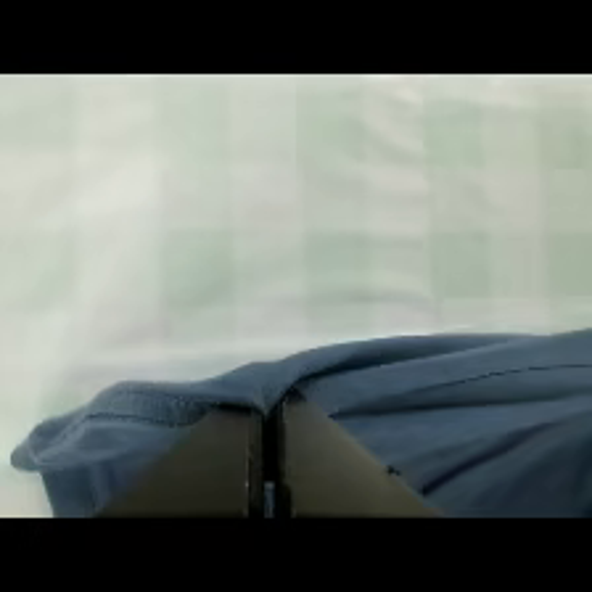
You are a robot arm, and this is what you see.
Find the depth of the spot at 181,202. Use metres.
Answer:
0.332 m
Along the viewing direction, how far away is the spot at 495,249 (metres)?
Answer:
0.384 m
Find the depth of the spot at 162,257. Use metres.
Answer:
0.327 m
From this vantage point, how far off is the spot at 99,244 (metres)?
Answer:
0.319 m
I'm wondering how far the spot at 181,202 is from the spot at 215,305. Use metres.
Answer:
0.057 m
